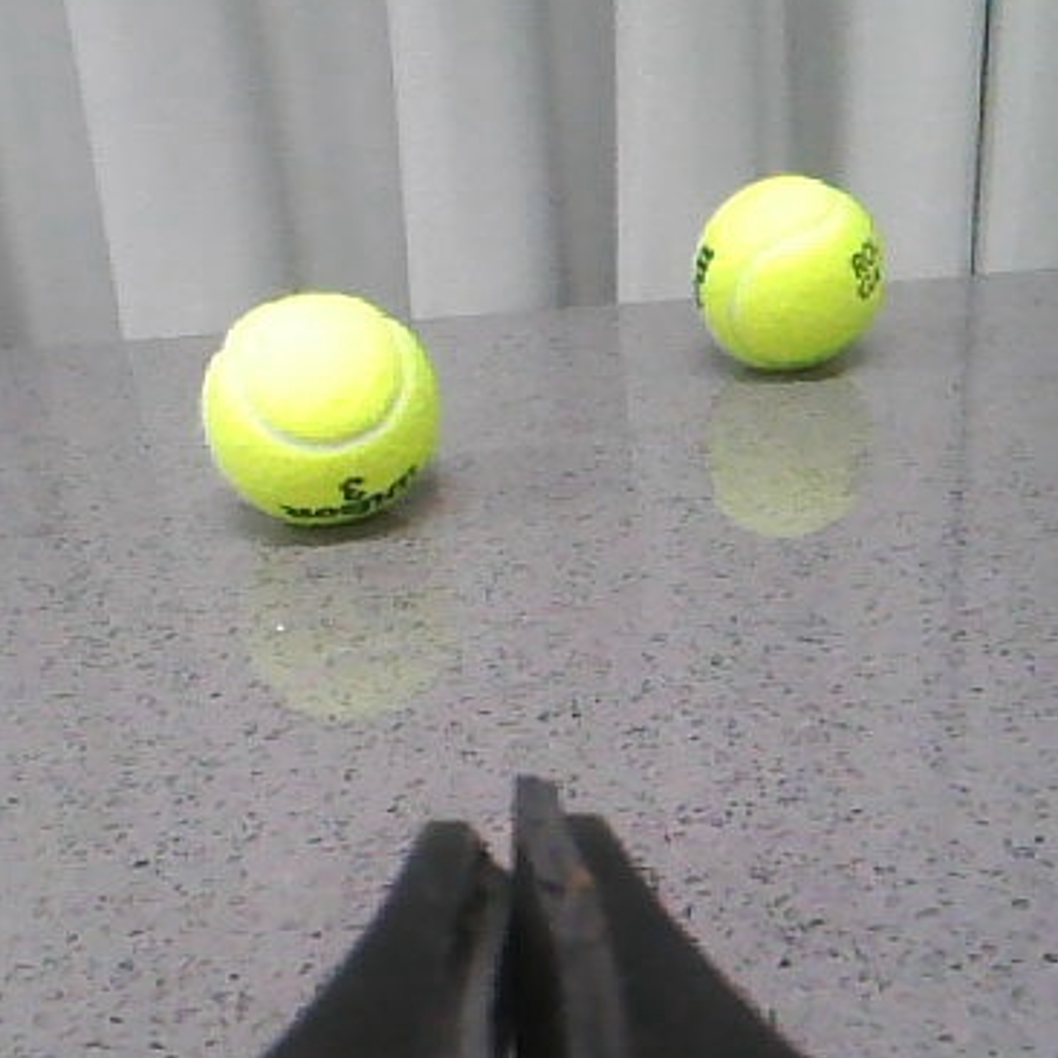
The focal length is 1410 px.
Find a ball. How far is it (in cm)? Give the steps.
Location: (319, 391)
Edges: (203, 409), (437, 409)
Apparent span = 437 − 203 = 234 px
Actual span ≈ 6.6 cm
Distance = focal length × actual span / apparent span = 1410 × 6.6 / 234 = 39.8 cm
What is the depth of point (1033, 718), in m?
0.289
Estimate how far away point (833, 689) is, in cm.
30.7
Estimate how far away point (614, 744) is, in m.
0.294
